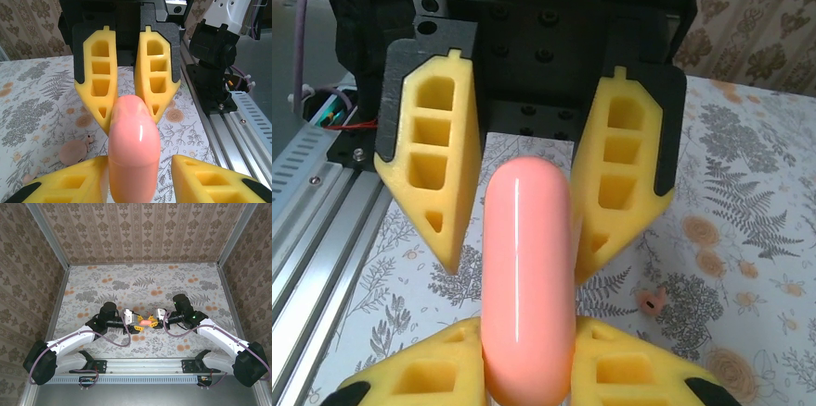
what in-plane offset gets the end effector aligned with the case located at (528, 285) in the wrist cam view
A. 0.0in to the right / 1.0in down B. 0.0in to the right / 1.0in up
B.
